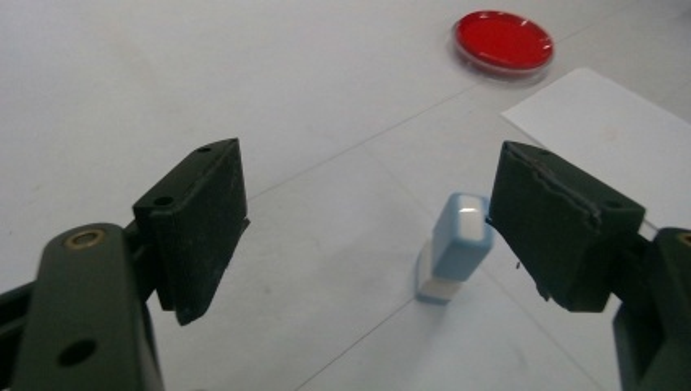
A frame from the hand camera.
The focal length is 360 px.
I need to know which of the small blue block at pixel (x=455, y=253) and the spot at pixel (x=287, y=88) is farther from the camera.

The spot at pixel (x=287, y=88)

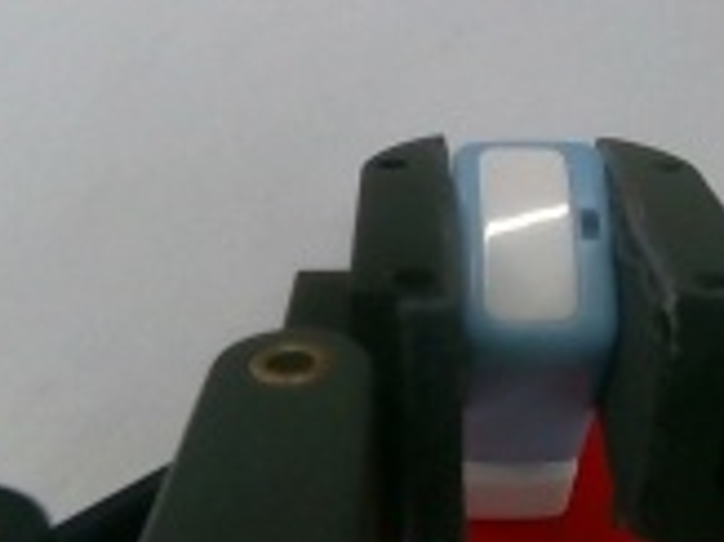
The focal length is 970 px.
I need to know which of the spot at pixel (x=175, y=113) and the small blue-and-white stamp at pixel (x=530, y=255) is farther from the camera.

The spot at pixel (x=175, y=113)

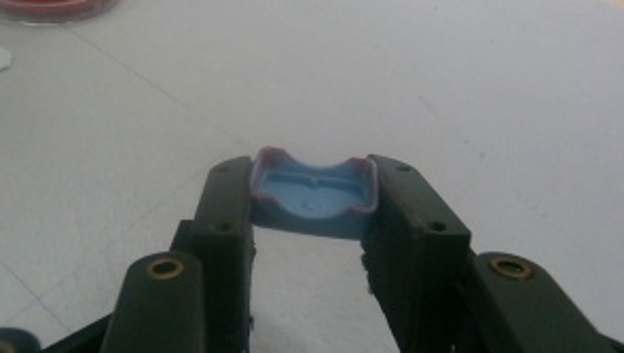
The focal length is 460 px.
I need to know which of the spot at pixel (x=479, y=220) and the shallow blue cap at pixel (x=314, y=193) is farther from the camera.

The spot at pixel (x=479, y=220)

